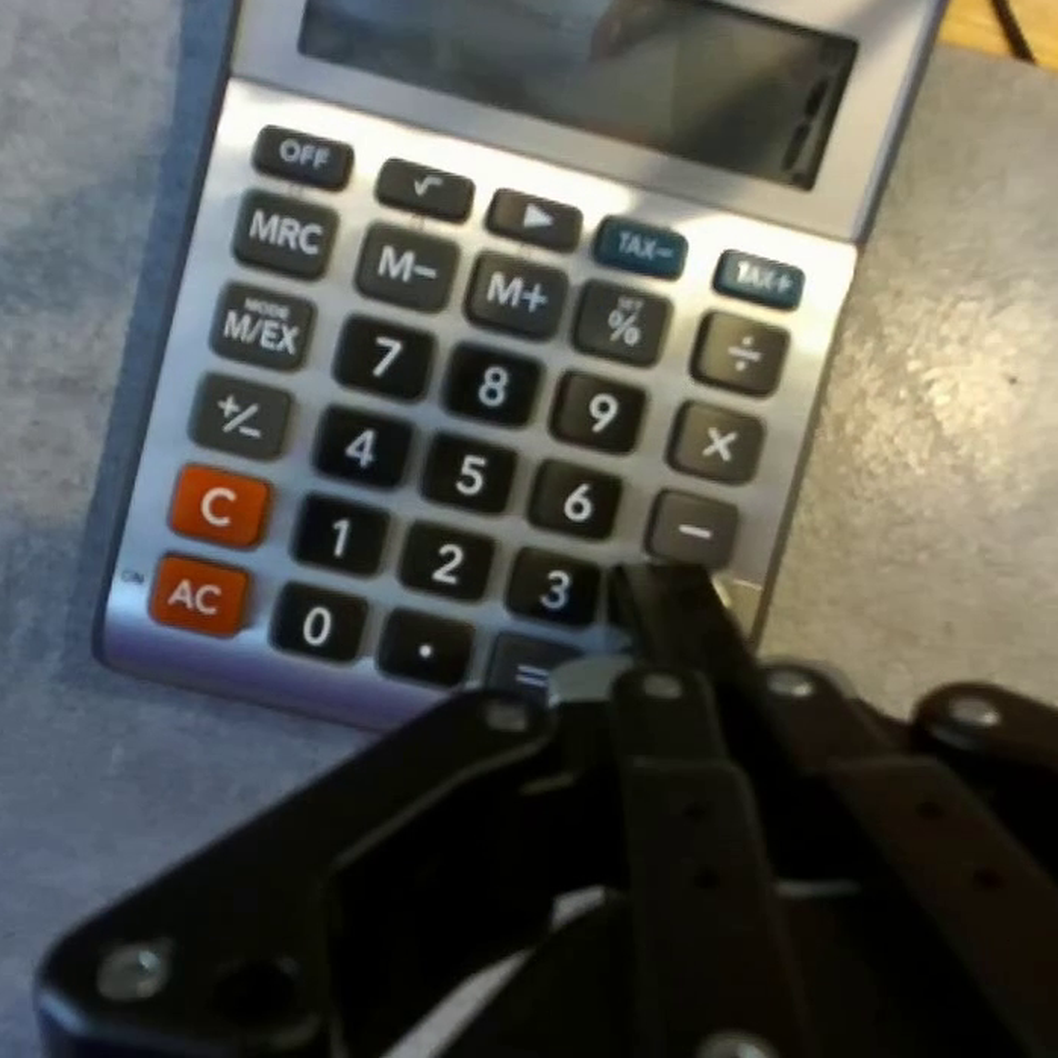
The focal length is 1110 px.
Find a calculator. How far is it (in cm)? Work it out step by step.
Location: (453, 364)
Opposite edges: (187, 229), (822, 391)
Size in pixels = √((822 − 187)² + (391 − 229)²) = 655 px
Actual size ≈ 10.2 cm
Depth = focal length × actual size ÷ size in pixels = 1110 × 10.2 ÷ 655 = 17.3 cm
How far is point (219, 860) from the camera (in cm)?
9.8
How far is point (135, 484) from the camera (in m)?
0.172
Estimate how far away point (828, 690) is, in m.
0.127
